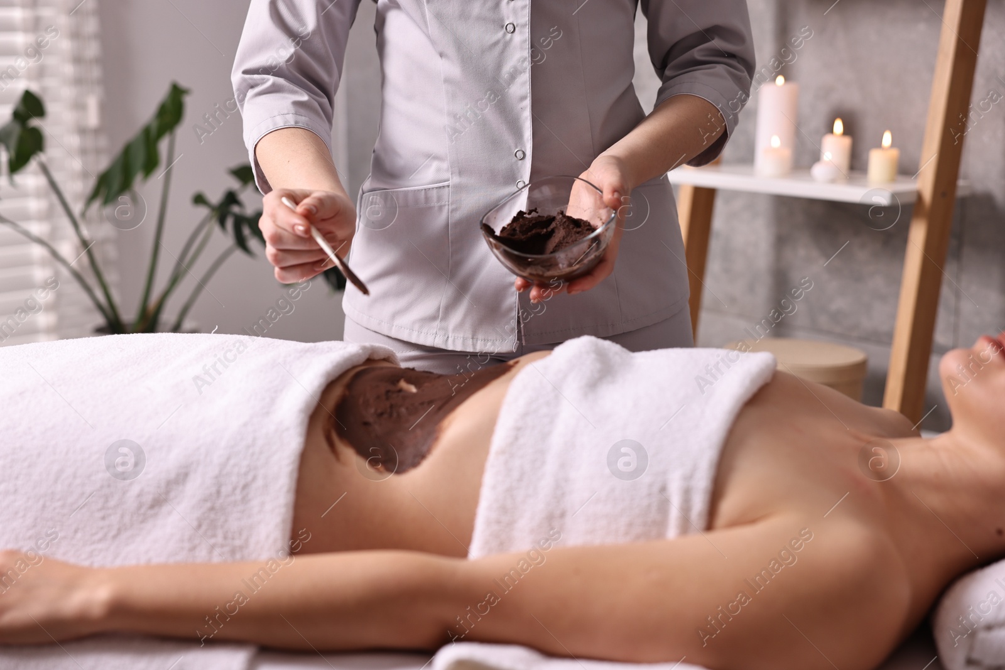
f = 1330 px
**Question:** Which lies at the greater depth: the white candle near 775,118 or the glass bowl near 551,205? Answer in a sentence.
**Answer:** Of the white candle near 775,118 and the glass bowl near 551,205, the more distant from the viewpoint is the white candle.

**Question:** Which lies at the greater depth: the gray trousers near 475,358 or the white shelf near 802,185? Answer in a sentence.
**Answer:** Of the gray trousers near 475,358 and the white shelf near 802,185, the more distant from the viewpoint is the white shelf.

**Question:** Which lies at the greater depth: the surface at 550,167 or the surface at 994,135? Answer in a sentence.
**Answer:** Of the surface at 550,167 and the surface at 994,135, the more distant from the viewpoint is the surface at 994,135.

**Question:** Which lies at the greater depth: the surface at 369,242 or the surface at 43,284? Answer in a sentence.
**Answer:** Of the surface at 369,242 and the surface at 43,284, the more distant from the viewpoint is the surface at 43,284.

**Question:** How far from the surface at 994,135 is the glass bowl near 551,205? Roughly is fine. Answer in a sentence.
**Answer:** The actual distance between the glass bowl near 551,205 and the surface at 994,135 is close to 100 cm.

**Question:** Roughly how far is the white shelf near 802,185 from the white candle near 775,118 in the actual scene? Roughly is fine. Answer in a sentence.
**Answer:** Measured point to point, the white shelf near 802,185 and the white candle near 775,118 are 15 cm apart.

